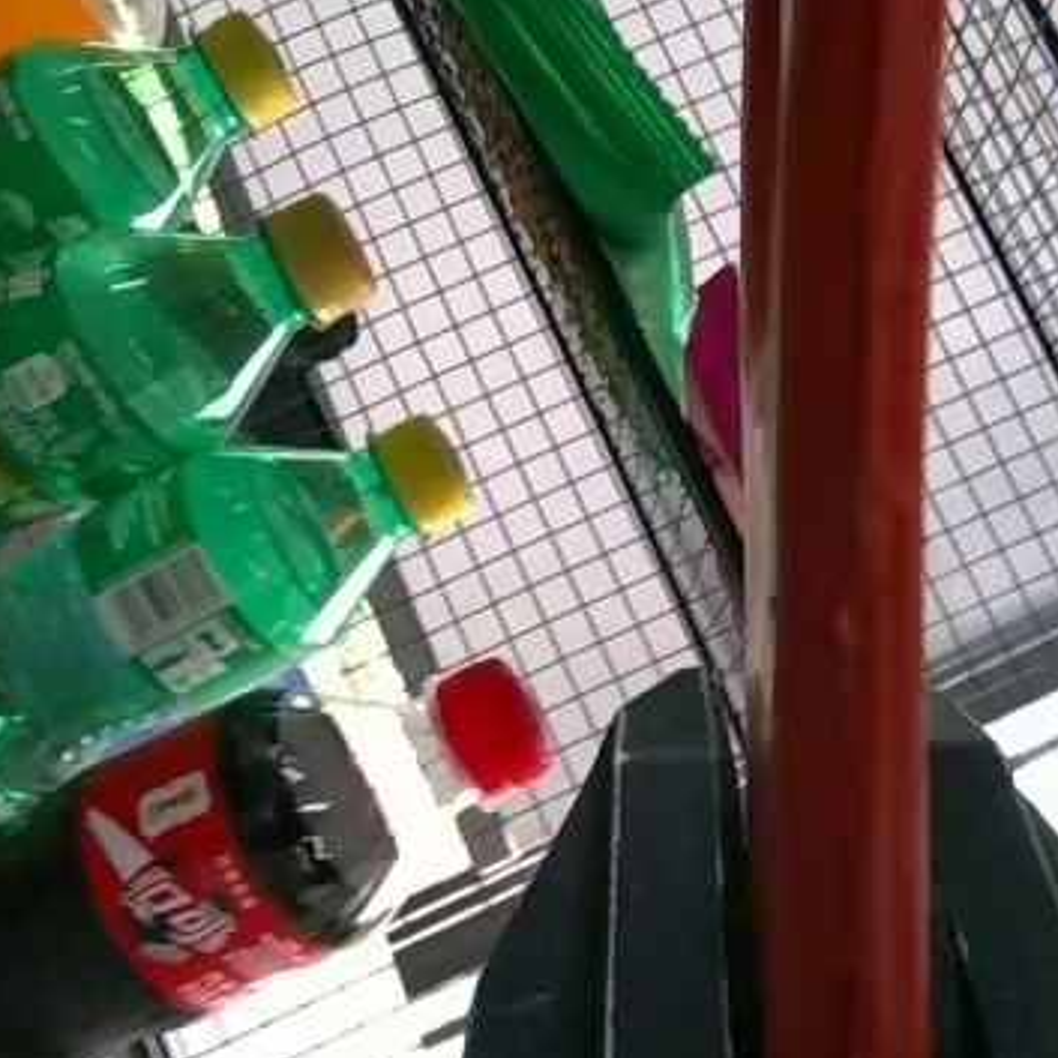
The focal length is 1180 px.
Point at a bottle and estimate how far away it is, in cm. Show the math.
Position in the image: (121, 358)
Edges: (14, 279), (116, 489)
Size in pixels = √((116 - 14)² + (489 - 279)²) = 233 px
Physical size ≈ 5.4 cm
Depth = focal length × physical size / size in pixels = 1180 × 5.4 / 233 = 27.3 cm
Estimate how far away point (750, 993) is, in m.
0.065
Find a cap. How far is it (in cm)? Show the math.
Position in the image: (319, 253)
Edges: (290, 205), (353, 311)
Size in pixels = √((353 - 290)² + (311 - 205)²) = 123 px
Physical size ≈ 3.1 cm
Depth = focal length × physical size / size in pixels = 1180 × 3.1 / 123 = 29.7 cm
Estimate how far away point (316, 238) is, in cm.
30.3
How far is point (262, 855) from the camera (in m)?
0.230
